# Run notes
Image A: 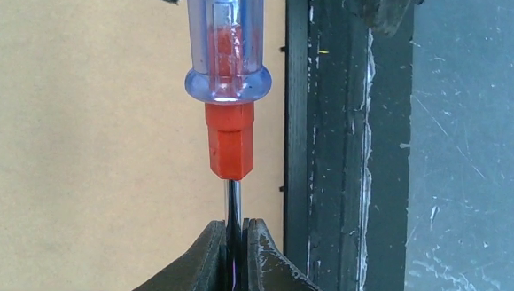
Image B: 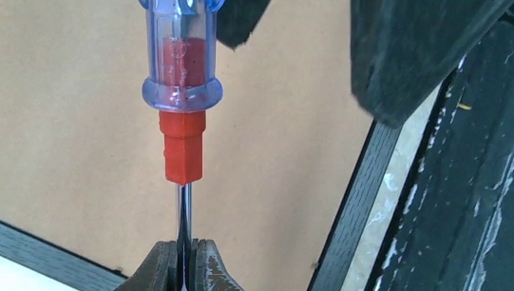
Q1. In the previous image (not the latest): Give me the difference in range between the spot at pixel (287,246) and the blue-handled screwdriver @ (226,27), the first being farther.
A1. The depth of the spot at pixel (287,246) minus the depth of the blue-handled screwdriver @ (226,27) comes out to 0.229 m.

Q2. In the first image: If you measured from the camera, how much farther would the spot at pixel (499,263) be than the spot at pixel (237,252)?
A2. With the spot at pixel (237,252) set to zero depth, the spot at pixel (499,263) sits at 0.281 m.

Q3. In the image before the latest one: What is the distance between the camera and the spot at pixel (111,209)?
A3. The spot at pixel (111,209) has a depth from the camera of 0.274 m.

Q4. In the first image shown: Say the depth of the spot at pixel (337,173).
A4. The distance from the camera to the spot at pixel (337,173) is 0.351 m.

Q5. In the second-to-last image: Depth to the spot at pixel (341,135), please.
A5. Measured from the camera, the spot at pixel (341,135) is 0.357 m away.

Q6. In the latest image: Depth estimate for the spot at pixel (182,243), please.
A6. The range from the camera to the spot at pixel (182,243) is 0.125 m.

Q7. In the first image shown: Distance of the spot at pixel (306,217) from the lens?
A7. The camera sees the spot at pixel (306,217) at a depth of 0.322 m.

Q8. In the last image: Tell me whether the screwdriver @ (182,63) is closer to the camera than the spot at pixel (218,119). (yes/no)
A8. Yes

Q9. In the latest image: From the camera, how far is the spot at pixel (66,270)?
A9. Measured from the camera, the spot at pixel (66,270) is 0.237 m away.

